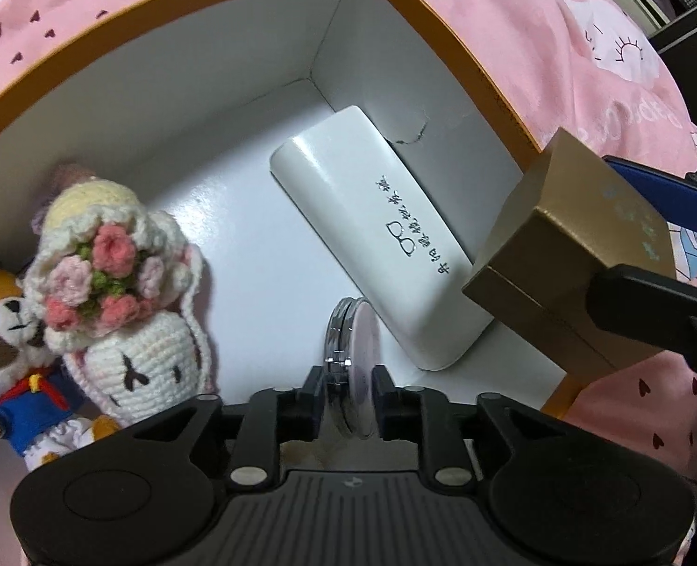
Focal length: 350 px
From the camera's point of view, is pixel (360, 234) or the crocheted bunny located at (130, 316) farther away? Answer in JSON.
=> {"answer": "pixel (360, 234)"}
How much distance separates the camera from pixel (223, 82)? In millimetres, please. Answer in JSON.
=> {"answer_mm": 158}
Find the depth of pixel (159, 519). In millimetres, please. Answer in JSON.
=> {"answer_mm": 43}
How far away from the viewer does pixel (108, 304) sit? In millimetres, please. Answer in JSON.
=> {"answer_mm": 106}
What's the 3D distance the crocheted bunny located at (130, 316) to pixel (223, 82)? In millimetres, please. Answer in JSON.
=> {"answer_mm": 129}
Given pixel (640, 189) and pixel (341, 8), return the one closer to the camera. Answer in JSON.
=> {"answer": "pixel (640, 189)"}
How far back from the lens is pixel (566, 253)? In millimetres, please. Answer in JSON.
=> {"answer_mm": 70}
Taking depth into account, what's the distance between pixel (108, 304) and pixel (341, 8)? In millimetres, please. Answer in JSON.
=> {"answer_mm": 184}
